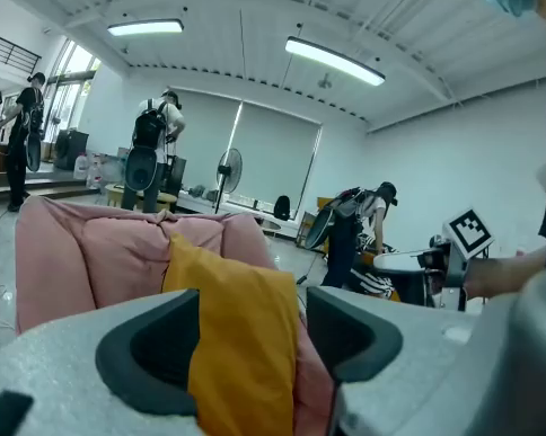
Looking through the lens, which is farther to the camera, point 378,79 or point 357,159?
point 357,159

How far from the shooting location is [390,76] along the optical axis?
5.360 feet

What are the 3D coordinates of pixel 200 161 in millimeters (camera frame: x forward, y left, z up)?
(3189, 1492, 1164)

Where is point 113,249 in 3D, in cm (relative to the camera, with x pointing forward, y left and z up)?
(25.7, 31.8, -7.0)

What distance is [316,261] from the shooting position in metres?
2.847

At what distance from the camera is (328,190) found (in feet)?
11.739

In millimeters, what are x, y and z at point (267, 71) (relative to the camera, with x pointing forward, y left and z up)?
(2349, 31, 2527)

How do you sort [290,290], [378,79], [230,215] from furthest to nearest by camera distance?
[378,79]
[230,215]
[290,290]

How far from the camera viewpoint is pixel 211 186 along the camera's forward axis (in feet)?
10.951

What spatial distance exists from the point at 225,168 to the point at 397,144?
3087 millimetres

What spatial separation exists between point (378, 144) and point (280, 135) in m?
2.045

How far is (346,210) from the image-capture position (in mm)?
1457

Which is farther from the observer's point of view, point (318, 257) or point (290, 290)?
point (318, 257)

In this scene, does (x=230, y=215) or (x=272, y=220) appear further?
(x=272, y=220)

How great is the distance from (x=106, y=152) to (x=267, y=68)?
12.653ft

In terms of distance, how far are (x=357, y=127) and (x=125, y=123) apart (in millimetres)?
5116

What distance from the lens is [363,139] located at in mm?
3376

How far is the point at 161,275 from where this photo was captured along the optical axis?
1.108 ft

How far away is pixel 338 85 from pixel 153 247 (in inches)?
128.78

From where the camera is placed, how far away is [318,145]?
334.1 cm

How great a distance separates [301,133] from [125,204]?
10.995 feet

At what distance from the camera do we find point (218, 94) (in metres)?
2.790

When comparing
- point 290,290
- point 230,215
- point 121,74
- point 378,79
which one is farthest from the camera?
point 121,74
